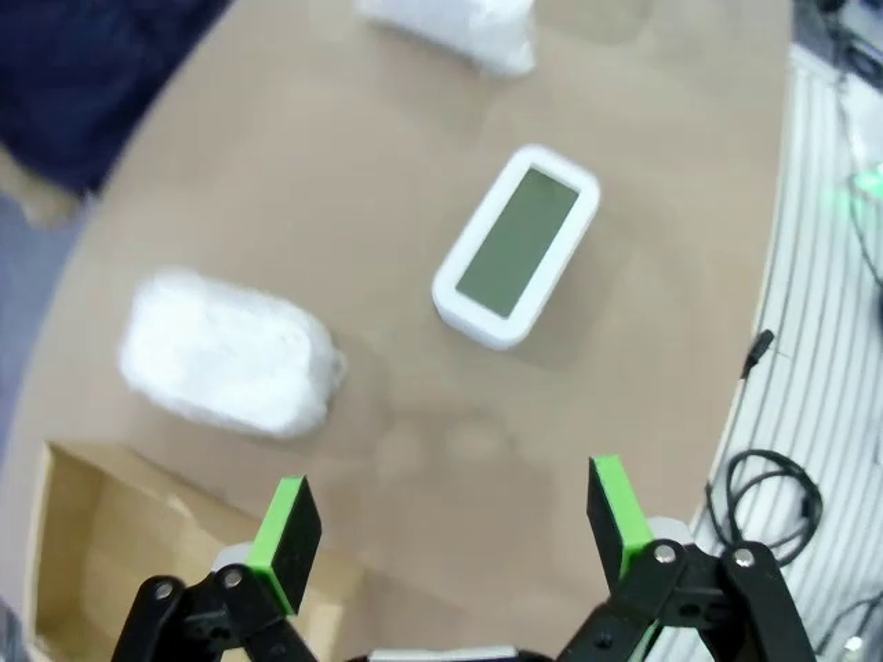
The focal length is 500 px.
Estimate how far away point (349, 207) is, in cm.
38.6
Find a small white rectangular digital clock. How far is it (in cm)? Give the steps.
Location: (504, 265)
Endpoints: (470, 219), (560, 273)
Span in pixels = sqrt((560 - 470)**2 + (273 - 219)**2) = 105 px
Real span ~ 7.1 cm
Depth = focal length * real span / span in pixels = 500 * 7.1 / 105 = 33.8 cm
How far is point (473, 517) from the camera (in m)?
0.345
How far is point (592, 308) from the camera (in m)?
0.368
